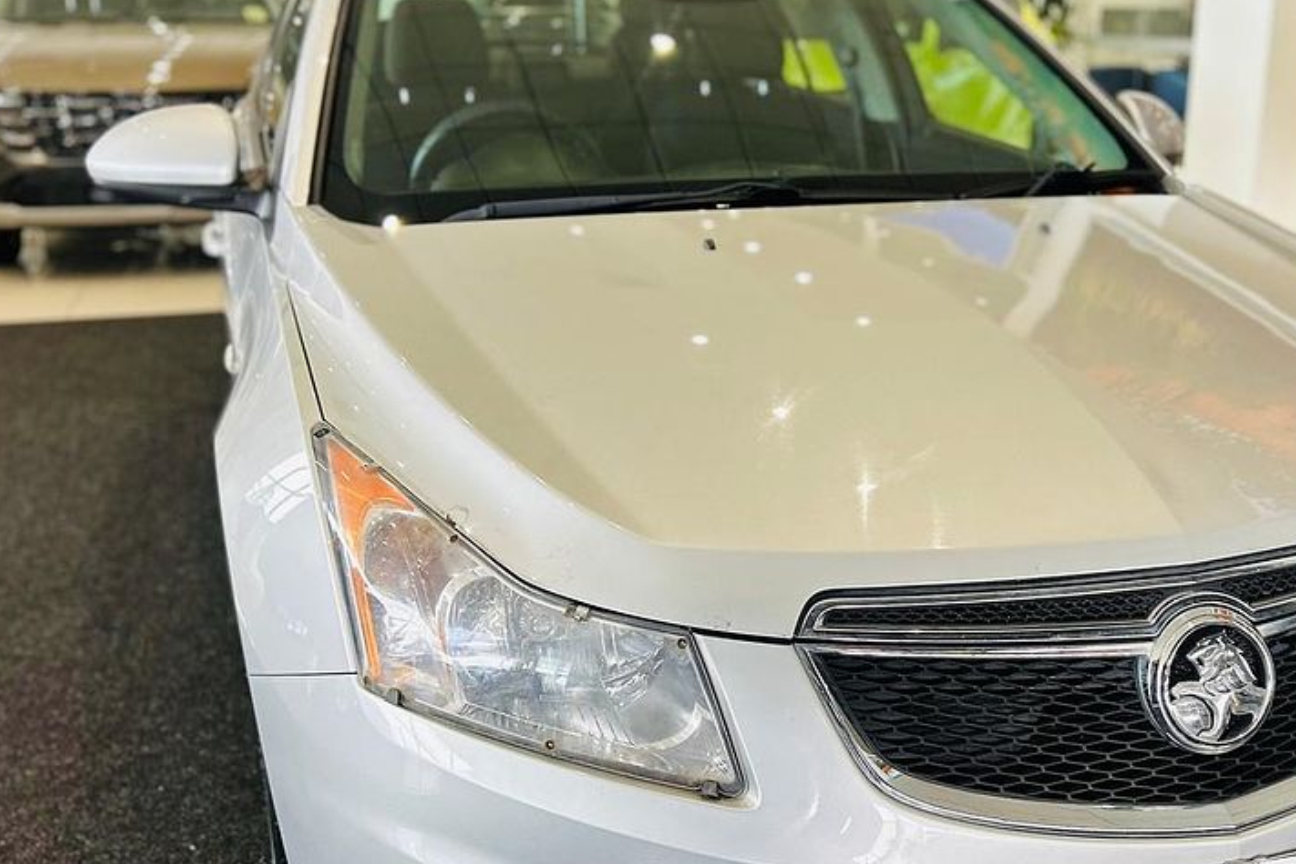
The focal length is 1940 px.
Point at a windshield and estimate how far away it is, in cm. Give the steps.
Pixel: (689, 86)
Edges: (341, 81), (1121, 132)
Apparent size = sqrt((1121 - 341)^2 + (132 - 81)^2) = 782 px
Actual size ≈ 147.7 cm
Depth = focal length * actual size / apparent size = 1940 * 147.7 / 782 = 366.4 cm
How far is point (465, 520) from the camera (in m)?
2.39
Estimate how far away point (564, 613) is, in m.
2.34
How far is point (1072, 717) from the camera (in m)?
2.36
